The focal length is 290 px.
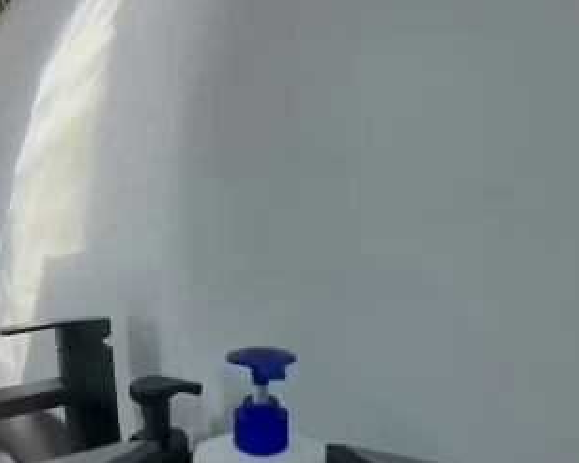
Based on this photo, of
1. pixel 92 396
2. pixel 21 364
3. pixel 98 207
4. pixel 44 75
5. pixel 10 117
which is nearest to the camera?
pixel 92 396

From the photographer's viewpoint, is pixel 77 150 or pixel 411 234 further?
pixel 77 150

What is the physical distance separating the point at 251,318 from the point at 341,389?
0.278 ft

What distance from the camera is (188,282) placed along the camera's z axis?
23.9 centimetres

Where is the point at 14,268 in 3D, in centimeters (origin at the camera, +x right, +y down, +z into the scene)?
(-51.9, 4.3, 40.3)

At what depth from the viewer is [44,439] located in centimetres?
23.7

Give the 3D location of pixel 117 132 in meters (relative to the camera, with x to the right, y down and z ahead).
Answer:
(-0.201, -0.128, 0.315)

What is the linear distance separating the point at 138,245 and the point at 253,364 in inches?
7.95

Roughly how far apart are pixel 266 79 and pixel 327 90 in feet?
0.186

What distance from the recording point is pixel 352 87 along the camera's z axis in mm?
215

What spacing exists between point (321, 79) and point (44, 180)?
0.446m

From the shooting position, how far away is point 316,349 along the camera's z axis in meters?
0.191

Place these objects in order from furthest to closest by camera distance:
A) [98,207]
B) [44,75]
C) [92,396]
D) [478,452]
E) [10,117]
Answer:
[10,117]
[44,75]
[98,207]
[92,396]
[478,452]

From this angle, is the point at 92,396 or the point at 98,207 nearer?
the point at 92,396

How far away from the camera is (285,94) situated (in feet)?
0.770

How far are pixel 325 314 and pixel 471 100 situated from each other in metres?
0.176

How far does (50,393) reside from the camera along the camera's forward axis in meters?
0.161

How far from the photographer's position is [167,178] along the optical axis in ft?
0.879

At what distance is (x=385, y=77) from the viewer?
20.8 centimetres

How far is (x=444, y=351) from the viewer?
16.3cm

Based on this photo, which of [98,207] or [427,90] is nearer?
[427,90]

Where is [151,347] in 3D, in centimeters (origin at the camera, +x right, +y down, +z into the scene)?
(-13.4, 11.0, 24.4)

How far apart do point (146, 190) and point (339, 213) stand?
196 mm
